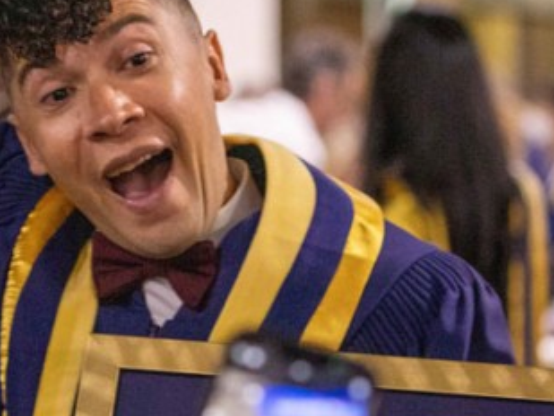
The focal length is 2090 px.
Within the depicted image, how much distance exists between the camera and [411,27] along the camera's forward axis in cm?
466

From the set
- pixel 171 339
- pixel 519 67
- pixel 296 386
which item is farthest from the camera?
pixel 519 67

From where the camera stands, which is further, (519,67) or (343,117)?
(519,67)

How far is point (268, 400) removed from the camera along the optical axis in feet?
4.83

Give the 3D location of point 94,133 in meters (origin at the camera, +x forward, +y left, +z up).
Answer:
(2.36, 0.21, 0.08)

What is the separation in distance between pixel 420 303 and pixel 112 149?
0.39m

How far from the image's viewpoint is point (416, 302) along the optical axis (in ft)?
7.87

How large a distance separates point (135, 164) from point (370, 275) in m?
0.30

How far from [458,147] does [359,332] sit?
217 cm

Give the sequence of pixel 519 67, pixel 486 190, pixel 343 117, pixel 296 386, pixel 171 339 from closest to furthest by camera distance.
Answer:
pixel 296 386, pixel 171 339, pixel 486 190, pixel 343 117, pixel 519 67

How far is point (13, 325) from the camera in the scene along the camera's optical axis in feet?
7.96

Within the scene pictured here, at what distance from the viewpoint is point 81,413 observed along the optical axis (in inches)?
84.1

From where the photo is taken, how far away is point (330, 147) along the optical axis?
786 cm

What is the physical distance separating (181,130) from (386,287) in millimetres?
294

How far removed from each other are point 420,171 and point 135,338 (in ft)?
7.72

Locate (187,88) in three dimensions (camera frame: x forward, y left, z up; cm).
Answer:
(241, 10, 14)

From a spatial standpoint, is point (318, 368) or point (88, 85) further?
point (88, 85)

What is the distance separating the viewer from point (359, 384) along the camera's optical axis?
4.86ft

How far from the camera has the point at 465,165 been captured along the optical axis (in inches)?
176

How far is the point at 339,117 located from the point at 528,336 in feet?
12.5

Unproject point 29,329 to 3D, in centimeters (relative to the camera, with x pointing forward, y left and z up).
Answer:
(241, 29, -14)

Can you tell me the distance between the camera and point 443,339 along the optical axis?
238 centimetres

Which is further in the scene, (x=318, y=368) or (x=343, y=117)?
(x=343, y=117)
